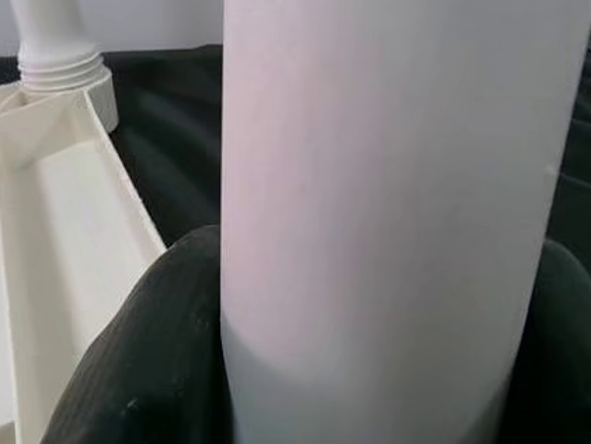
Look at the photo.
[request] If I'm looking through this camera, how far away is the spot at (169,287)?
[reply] Approximately 6.8 centimeters.
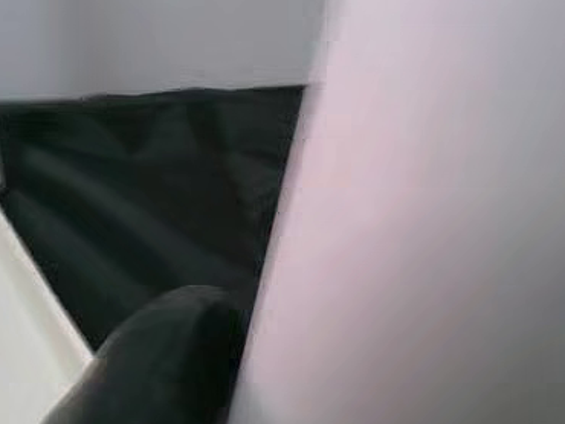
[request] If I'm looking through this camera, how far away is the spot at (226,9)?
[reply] Approximately 47.6 centimeters.
